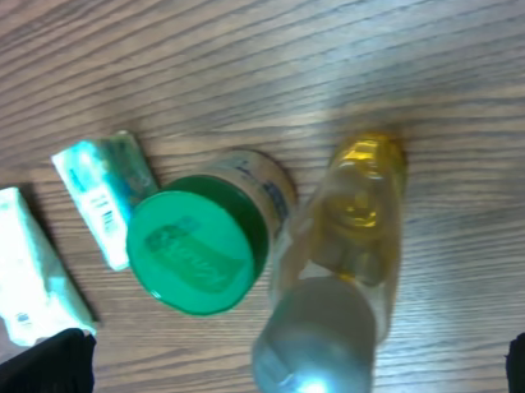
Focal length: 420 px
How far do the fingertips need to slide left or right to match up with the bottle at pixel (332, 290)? 0.6 centimeters to the right
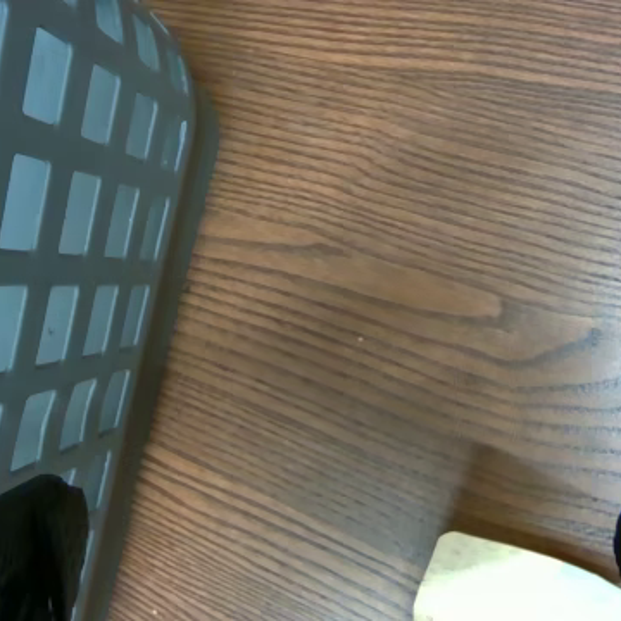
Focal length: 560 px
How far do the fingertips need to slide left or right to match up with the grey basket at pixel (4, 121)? 8.4 centimeters to the left
